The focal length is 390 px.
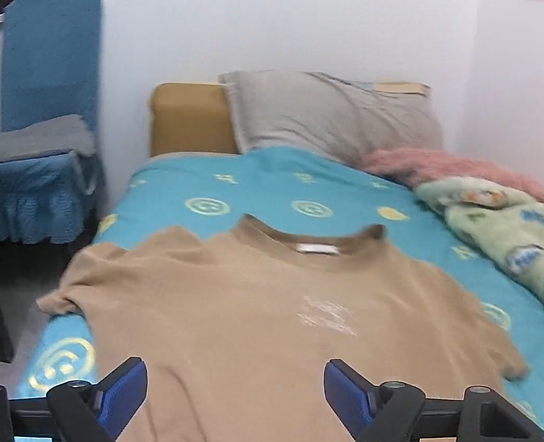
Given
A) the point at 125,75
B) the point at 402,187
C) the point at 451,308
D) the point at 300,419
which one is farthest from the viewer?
the point at 125,75

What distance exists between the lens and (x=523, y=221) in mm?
687

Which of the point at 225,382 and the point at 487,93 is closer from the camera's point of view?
the point at 225,382

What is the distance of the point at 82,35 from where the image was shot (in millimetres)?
1069

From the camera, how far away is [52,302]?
0.404m

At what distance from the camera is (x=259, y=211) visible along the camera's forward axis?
71.7 cm

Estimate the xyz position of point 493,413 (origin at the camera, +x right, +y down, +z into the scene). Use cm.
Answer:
(5.8, 4.6, 7.9)

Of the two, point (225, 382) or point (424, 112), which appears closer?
point (225, 382)

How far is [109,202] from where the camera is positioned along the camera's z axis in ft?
4.364

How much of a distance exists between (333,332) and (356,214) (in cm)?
42.4

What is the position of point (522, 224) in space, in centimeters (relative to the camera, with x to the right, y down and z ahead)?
(51.1, -1.0, 68.1)

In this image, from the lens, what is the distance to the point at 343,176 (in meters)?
0.984

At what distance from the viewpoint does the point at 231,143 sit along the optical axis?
3.625ft

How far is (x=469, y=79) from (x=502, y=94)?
0.664 feet

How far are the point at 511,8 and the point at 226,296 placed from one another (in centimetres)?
135.6

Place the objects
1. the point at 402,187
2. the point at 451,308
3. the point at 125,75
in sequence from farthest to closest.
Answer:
the point at 125,75
the point at 402,187
the point at 451,308

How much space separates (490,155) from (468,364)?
1087 mm

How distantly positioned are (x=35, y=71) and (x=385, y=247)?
1.187m

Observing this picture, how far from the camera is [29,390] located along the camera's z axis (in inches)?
11.53

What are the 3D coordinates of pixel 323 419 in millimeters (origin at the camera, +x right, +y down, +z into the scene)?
(45, 159, 288)

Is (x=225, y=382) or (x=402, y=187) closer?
(x=225, y=382)

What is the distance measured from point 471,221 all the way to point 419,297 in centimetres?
37.2

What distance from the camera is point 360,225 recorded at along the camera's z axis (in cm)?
73.3
